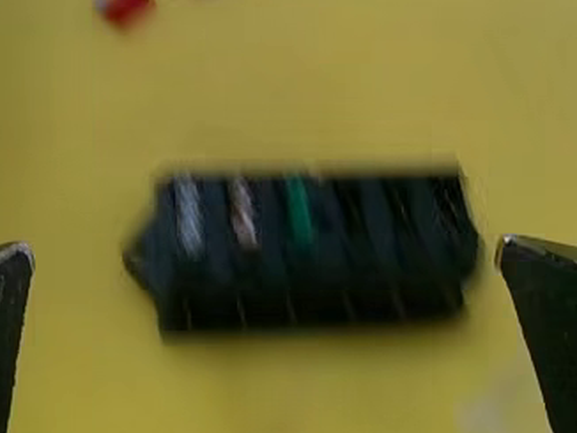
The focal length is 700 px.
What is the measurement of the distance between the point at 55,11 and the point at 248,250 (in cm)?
12.7

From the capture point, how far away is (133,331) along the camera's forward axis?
0.21 meters

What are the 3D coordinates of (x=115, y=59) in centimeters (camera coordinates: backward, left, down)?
(-24.6, 6.3, -5.7)

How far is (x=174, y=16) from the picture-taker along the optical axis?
0.851 feet

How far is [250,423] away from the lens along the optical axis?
0.20 meters

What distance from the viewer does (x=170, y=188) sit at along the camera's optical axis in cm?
19.9

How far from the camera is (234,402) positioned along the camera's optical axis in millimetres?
204

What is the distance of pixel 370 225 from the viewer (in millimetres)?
206

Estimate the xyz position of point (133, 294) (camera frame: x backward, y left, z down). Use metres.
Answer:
(-0.211, 0.048, 0.024)

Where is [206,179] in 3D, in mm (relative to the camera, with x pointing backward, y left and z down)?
(-200, 24, -11)

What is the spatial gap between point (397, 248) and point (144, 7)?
0.13m

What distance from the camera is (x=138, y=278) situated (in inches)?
8.32

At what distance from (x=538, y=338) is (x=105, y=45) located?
0.640ft

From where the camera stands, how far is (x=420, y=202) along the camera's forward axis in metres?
0.21

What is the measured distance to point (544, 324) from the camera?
0.321 ft
